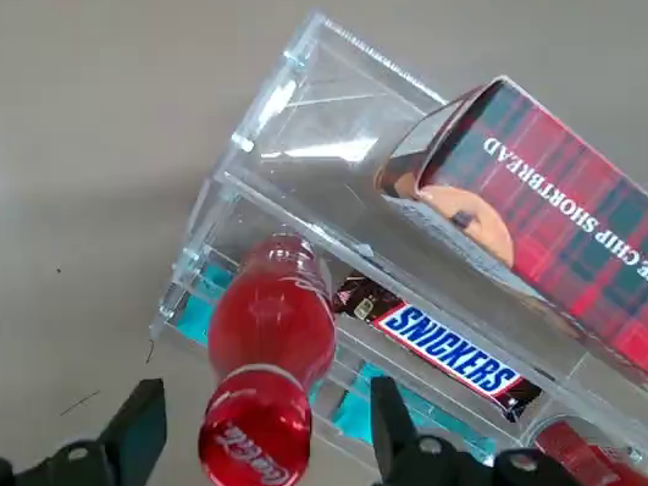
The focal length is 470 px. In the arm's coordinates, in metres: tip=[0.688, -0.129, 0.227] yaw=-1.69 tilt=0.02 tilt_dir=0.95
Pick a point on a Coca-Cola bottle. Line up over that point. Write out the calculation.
Coca-Cola bottle: at (261, 365)
Spot straight below the gripper: (271, 389)
Error right in the picture ≈ 0.000 m
Error up in the picture ≈ 0.019 m
Picture right, in the arm's axes = (cos(yaw), sin(yaw)) = (cos(-1.69), sin(-1.69)) = (-0.119, -0.993)
Picture up, in the arm's axes = (-sin(yaw), cos(yaw)) = (0.993, -0.119)
Move = error right * picture right + error up * picture up = 0.000 * (-0.119, -0.993) + 0.019 * (0.993, -0.119) = (0.019, -0.002) m
New position = tip + move = (0.688, -0.129) + (0.019, -0.002) = (0.707, -0.131) m
Length of the move = sqrt(0.019^2 + (-0.002)^2) = 0.019 m
Lined up before moving (within 0.02 m)? 0.019 < 0.02, so yes
